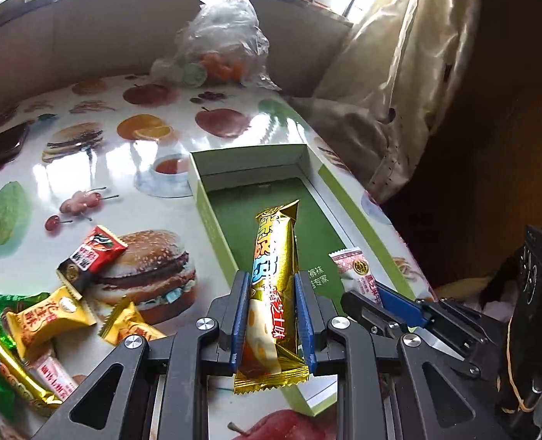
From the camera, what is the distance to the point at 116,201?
0.199 m

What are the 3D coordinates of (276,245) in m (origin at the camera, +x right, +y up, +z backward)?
(0.003, -0.014, -0.134)

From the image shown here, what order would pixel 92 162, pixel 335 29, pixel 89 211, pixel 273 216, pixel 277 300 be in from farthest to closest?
pixel 335 29 → pixel 92 162 → pixel 89 211 → pixel 273 216 → pixel 277 300

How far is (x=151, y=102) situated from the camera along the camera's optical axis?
0.310 m

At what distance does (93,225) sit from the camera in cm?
17.6

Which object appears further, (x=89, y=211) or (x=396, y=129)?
(x=396, y=129)

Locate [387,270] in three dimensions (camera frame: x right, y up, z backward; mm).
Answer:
(119, -51, -219)

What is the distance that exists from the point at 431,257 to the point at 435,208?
0.657ft

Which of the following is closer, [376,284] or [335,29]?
[376,284]

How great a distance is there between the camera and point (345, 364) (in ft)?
0.220

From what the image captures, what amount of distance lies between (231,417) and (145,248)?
155 millimetres

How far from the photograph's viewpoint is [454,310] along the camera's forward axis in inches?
5.24

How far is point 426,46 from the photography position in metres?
0.399

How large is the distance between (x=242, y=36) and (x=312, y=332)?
423mm

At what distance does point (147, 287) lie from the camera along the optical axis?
0.166m

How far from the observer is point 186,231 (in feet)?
0.680

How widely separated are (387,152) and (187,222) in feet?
1.905

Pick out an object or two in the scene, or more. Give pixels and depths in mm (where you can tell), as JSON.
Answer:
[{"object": "open green box", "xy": [256, 210]}, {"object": "fruit-print tablecloth", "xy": [78, 191], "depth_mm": 188}, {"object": "white packet", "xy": [356, 272], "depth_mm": 164}, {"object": "clear plastic bag", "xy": [221, 44]}, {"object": "long gold snack bar", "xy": [274, 268], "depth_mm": 121}]
